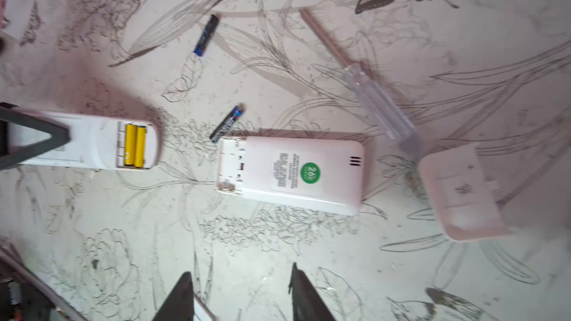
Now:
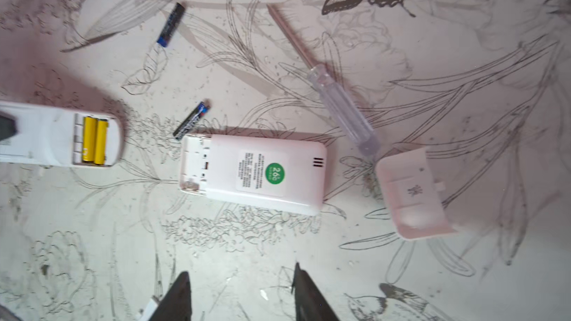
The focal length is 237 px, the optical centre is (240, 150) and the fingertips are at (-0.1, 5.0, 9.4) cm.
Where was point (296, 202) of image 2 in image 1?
[333, 202]
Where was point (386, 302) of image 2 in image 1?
[434, 308]
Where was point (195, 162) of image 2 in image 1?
[231, 163]
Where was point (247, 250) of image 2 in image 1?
[283, 250]
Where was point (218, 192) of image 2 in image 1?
[254, 192]
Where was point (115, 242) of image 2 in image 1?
[156, 239]
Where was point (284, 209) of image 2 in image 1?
[321, 209]
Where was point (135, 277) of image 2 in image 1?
[175, 274]
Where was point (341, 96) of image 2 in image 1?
[378, 94]
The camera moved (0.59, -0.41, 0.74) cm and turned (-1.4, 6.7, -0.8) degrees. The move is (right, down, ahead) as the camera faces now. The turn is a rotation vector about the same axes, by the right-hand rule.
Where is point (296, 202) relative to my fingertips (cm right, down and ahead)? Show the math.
In image 1: (333, 202)
Lens distortion: small
Without the rotation = (333, 202) rotated by (1.4, -6.7, 0.8) degrees = (301, 195)
Parallax in y = 195 - 202 = -7 px, too small to triangulate
Estimated depth: about 18.0 cm
Right of the camera: about 4.2 cm
Down from the camera: about 3.7 cm
From the fingertips = (right, down, depth) - fingertips = (4.2, 3.7, 18.0) - (-0.1, 5.0, 9.4) = (4.3, -1.3, 8.6) cm
Between the fingers? no
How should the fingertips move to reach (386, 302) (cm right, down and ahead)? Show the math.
In image 1: (434, 308)
Lens distortion: small
Without the rotation = (434, 308) rotated by (1.4, -6.7, 0.8) degrees = (387, 290)
Parallax in y = 290 - 302 = -12 px
Pixels from centre = 290 - 150 = 140 px
Depth = (focal length * move down - pixels from centre * move ahead) / parallax = (237 * (-0.41) - 140 * 0.74) / (-12) = (-97.17 - 103.6) / (-12) = -200.77 / (-12) = 16.7 cm
Right of the camera: about 10.3 cm
Down from the camera: about 10.0 cm
From the fingertips = (right, down, depth) - fingertips = (10.3, 10.0, 16.7) - (-0.1, 5.0, 9.4) = (10.4, 5.0, 7.3) cm
Between the fingers? no
